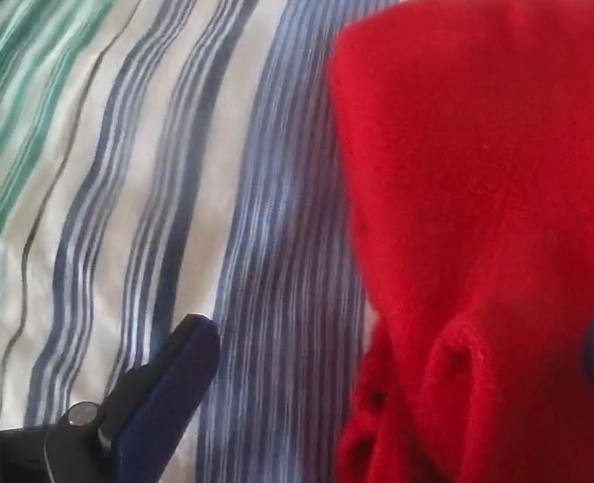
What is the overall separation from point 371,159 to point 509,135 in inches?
1.85

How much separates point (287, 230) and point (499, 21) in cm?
11.4

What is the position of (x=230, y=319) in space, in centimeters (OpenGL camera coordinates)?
(-2.2, -2.5, -13.8)

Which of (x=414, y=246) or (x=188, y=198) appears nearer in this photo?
(x=414, y=246)

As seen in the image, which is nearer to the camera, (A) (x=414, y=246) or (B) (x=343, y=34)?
(A) (x=414, y=246)

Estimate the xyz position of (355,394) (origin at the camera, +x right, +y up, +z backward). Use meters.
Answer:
(0.016, -0.046, -0.127)

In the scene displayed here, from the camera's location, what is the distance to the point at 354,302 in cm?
14.1

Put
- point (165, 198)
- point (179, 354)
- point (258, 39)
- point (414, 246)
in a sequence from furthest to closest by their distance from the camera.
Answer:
1. point (258, 39)
2. point (165, 198)
3. point (414, 246)
4. point (179, 354)

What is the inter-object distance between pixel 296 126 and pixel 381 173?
4.7 centimetres

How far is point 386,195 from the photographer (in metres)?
0.12

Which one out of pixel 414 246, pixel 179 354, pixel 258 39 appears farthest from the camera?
pixel 258 39

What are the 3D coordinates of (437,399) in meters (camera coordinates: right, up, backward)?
(0.033, -0.040, -0.102)

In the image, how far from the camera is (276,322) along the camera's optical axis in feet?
0.45

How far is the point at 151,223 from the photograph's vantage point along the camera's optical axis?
14.7cm

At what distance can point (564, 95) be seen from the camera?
0.13 meters

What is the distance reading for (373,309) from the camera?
138 millimetres

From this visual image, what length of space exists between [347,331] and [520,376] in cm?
5.7

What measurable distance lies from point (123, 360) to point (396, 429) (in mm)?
85

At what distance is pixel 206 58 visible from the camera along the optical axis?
169 millimetres

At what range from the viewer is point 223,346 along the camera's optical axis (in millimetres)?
135

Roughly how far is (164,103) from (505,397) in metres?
0.15

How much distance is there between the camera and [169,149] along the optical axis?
6.14 inches

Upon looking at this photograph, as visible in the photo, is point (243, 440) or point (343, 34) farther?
point (343, 34)
